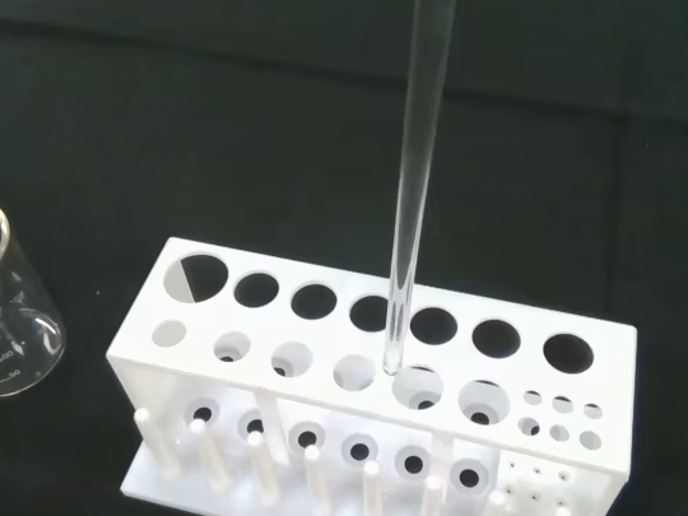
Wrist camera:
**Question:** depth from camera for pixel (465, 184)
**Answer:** 0.53 m

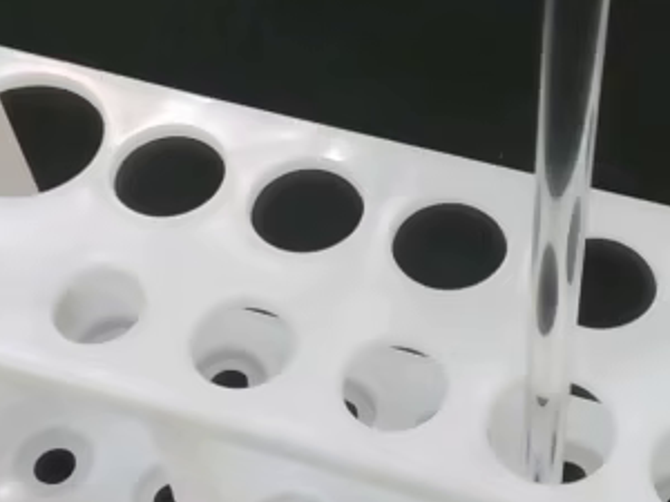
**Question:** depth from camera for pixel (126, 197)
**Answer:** 0.29 m

